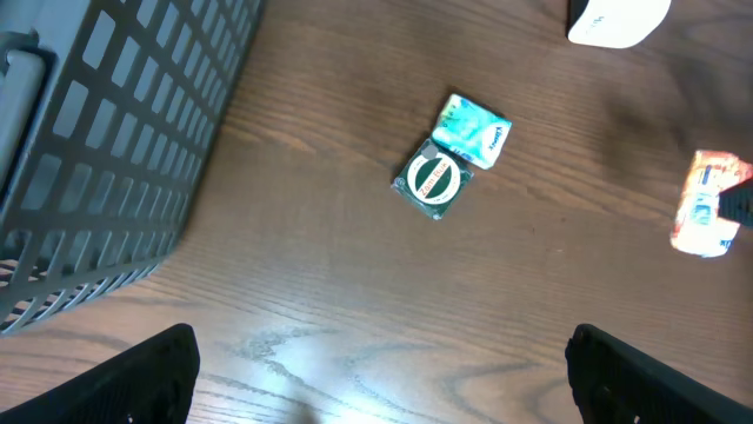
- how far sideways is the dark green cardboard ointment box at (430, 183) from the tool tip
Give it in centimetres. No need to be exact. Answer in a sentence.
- Centering the tool tip on the dark green cardboard ointment box calls for a sideways translation of 5 centimeters to the right.
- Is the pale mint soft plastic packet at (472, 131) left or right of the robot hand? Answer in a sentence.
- Compared with the jaws, the pale mint soft plastic packet at (472, 131) is off to the right.
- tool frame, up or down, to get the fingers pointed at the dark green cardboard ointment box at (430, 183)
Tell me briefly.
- Shift down.
